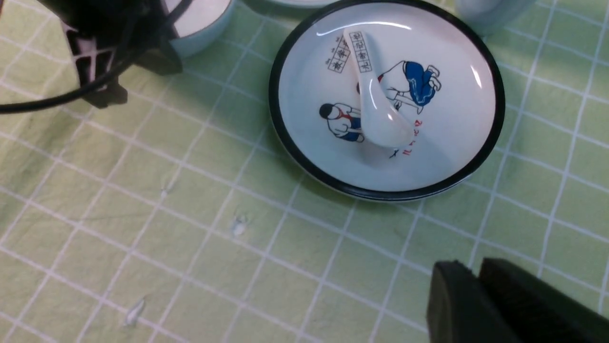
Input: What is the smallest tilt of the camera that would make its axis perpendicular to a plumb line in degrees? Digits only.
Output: 70
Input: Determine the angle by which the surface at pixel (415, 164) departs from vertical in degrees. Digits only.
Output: 79
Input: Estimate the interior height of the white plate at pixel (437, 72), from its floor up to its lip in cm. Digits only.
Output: 1.7
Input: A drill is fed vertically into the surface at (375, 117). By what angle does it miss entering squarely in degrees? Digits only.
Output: 15
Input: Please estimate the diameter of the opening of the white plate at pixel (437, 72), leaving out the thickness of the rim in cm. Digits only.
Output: 17.4
